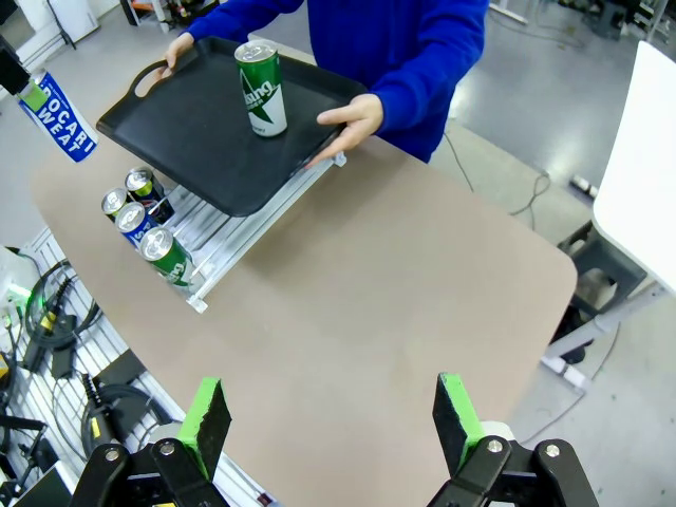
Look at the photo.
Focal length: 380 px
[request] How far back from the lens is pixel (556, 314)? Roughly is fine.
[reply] 56 cm
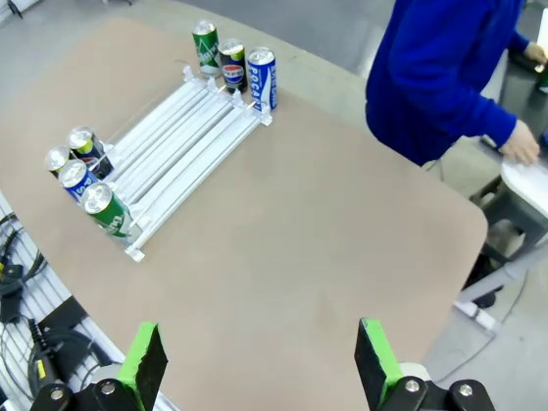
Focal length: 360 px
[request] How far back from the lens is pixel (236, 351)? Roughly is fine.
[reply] 51 cm
